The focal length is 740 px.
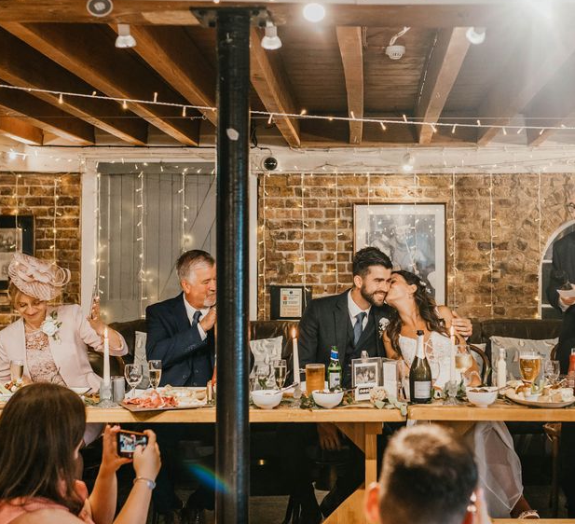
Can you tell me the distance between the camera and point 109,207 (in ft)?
22.2

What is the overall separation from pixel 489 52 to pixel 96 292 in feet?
13.1

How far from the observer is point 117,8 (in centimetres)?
280

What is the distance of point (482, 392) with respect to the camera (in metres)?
3.47

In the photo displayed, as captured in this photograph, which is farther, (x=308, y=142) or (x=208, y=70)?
(x=308, y=142)

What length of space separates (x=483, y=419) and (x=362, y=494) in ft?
2.27

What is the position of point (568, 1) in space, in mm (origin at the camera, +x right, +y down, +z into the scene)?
(1030, -954, 2735)

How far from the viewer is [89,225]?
6.77m

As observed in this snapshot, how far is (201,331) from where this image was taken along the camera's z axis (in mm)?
4198

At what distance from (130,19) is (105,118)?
2745 millimetres

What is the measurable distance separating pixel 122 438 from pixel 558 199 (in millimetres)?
5221

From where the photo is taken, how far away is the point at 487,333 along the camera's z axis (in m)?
6.22

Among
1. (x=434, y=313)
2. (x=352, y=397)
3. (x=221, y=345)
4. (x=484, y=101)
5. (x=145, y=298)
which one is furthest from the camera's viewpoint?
(x=145, y=298)

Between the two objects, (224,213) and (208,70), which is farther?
(208,70)

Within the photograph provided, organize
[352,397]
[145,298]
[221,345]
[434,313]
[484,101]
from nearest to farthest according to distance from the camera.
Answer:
[221,345] < [352,397] < [434,313] < [484,101] < [145,298]

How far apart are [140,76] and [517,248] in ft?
12.0

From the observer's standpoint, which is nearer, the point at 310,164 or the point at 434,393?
the point at 434,393

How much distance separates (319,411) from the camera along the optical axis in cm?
340

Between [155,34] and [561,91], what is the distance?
3198mm

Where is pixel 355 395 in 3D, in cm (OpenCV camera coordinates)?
(32, 64, 356)

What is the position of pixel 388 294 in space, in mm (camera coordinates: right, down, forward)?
(605, 193, 4481)

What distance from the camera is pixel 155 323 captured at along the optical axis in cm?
442

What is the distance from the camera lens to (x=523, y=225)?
6.66 metres
